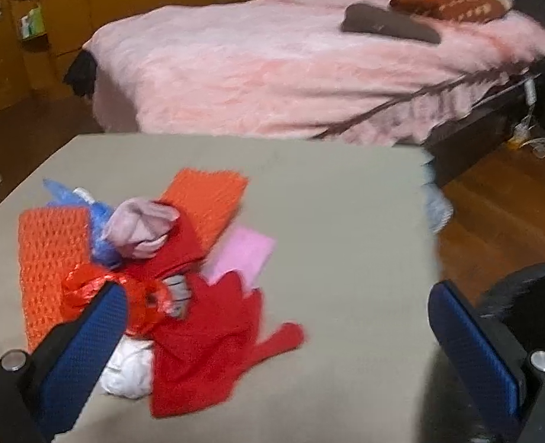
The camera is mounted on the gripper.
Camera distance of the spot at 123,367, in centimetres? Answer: 21.4 centimetres.
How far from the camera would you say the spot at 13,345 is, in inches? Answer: 10.2 inches.
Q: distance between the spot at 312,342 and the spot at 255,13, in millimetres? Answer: 1611 millimetres.
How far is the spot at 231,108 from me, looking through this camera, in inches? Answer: 27.1 inches.
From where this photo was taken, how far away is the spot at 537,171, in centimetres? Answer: 120.8 centimetres.
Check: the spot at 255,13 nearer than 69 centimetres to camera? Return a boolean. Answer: False
